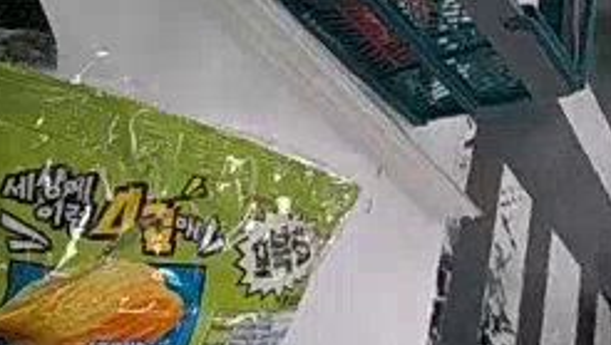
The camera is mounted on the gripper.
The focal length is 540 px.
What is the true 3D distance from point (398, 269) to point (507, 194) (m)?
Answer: 2.416 m
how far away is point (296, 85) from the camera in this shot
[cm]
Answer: 44.7 cm
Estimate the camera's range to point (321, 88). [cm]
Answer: 44.9 cm
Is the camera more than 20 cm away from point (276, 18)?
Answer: Yes
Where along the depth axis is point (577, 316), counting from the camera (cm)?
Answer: 341.6 cm
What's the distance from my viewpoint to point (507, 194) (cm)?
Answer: 277.0 cm
